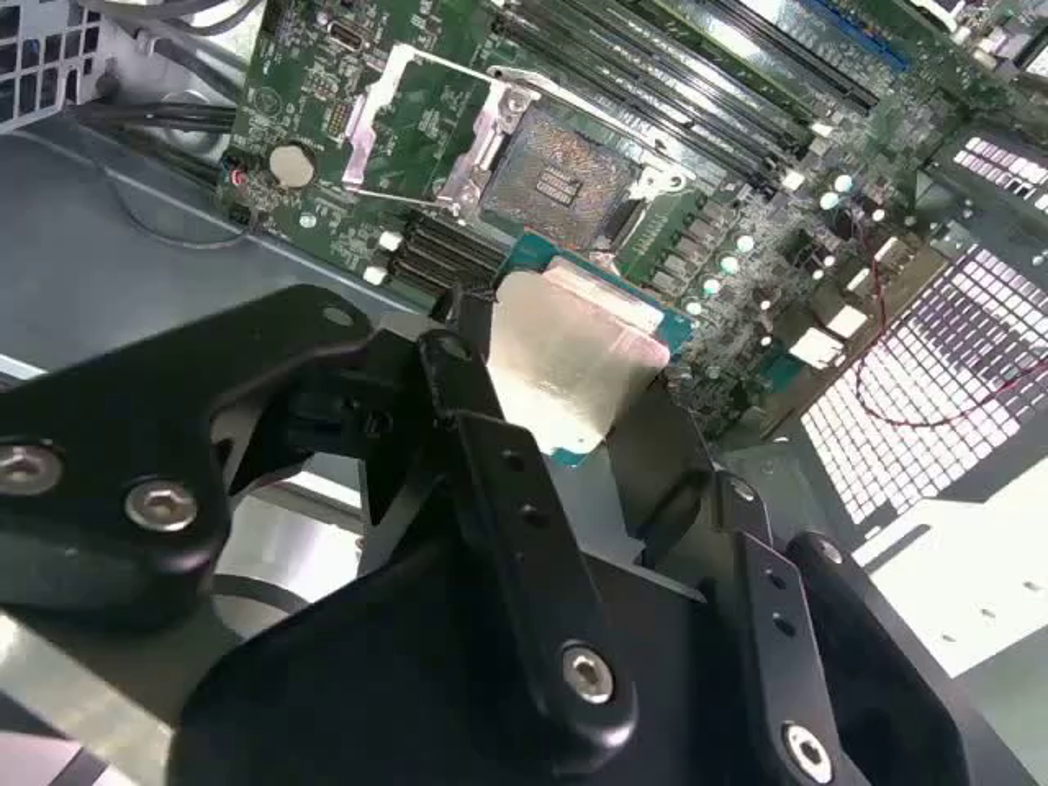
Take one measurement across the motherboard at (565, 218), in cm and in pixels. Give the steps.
Real size ≈ 31.7 cm
Edge pixels: (257, 218), (922, 218)
Size in the image = 922 - 257 = 665 px
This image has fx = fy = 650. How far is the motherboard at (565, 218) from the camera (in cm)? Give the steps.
Depth = focal length · real size / size in the image = 650 · 31.7 / 665 = 31.0 cm
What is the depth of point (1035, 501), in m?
0.212
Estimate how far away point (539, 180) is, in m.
0.298
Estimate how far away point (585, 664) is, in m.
0.064
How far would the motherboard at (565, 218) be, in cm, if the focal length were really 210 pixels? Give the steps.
Depth = focal length · real size / size in the image = 210 · 31.7 / 665 = 10.0 cm
